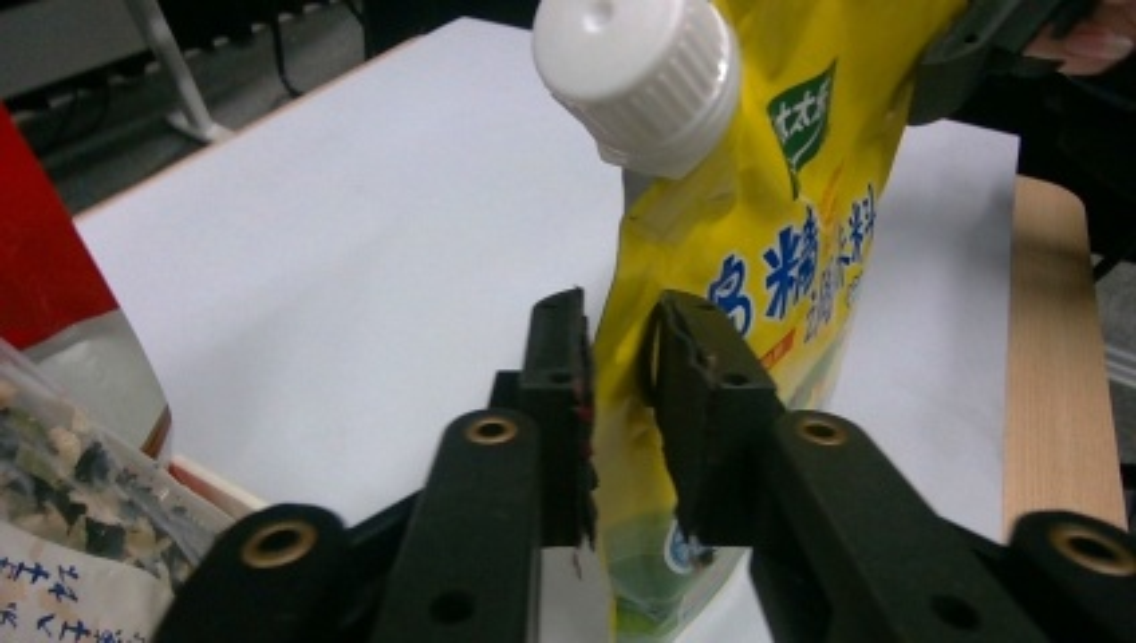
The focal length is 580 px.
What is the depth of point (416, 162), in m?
0.392
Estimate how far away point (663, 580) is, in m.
0.132
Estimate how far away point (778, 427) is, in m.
0.072
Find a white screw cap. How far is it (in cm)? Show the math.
Position in the image: (641, 73)
Opposite edges: (547, 89), (738, 89)
Apparent span = 738 − 547 = 191 px
Real span ≈ 2.8 cm
Depth = focal length × real span / apparent span = 580 × 2.8 / 191 = 8.5 cm
